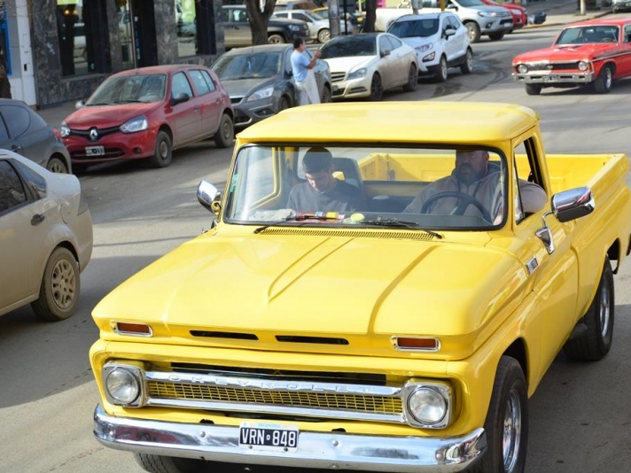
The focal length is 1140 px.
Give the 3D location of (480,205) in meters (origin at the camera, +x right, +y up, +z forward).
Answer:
(0.90, 0.17, 6.20)

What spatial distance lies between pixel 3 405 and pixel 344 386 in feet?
11.6

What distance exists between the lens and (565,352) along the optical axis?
792 centimetres

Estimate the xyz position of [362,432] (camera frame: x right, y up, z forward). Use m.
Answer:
(0.21, -0.85, 4.96)

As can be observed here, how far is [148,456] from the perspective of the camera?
19.0ft

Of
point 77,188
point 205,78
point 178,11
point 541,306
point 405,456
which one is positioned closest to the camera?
point 405,456

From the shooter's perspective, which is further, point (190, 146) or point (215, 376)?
point (190, 146)

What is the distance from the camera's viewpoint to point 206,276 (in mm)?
5648

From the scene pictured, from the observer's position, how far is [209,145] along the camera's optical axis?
71.1ft

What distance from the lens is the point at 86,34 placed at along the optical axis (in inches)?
1258

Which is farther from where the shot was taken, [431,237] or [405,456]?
[431,237]

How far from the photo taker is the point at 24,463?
6576mm

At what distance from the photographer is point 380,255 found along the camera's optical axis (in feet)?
18.9

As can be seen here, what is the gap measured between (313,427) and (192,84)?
15.5 metres

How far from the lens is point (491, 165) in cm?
630

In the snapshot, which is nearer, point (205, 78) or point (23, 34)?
point (205, 78)

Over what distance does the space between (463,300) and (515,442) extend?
3.13 ft

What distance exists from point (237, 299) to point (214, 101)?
1531 centimetres

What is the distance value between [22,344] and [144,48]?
88.4ft

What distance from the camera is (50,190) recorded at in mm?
9880

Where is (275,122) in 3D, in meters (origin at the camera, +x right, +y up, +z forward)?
(-0.24, 0.68, 6.79)

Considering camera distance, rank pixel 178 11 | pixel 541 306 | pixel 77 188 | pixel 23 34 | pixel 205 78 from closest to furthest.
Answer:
1. pixel 541 306
2. pixel 77 188
3. pixel 205 78
4. pixel 23 34
5. pixel 178 11

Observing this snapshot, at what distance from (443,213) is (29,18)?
24.2 meters
